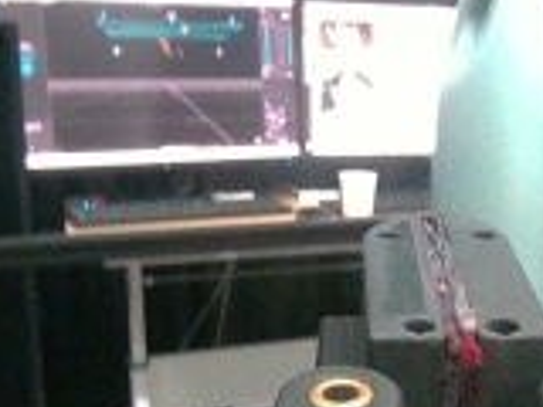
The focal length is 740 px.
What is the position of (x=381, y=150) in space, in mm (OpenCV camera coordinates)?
(265, -122, 1739)

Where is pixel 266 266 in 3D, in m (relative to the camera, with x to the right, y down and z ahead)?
(-0.008, 0.170, 1.976)

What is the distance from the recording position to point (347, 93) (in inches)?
67.19

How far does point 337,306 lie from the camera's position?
2.06m

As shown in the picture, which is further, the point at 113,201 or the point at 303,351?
the point at 303,351

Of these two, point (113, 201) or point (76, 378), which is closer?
point (113, 201)

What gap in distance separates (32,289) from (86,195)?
258 mm

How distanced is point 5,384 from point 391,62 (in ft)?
3.71

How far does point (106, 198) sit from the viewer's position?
169.8 cm

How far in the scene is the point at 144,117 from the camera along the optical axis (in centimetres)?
159.8

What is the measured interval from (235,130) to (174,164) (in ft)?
0.50

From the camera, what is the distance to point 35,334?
158.3 centimetres

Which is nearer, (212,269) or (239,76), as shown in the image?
(239,76)

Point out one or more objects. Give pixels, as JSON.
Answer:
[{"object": "teal utensil", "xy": [503, 86]}]

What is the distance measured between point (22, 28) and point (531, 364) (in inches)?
61.72

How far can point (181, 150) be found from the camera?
1.62 meters

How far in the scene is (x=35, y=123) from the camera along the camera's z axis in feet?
5.06

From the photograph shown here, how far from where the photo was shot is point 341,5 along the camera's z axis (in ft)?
5.50
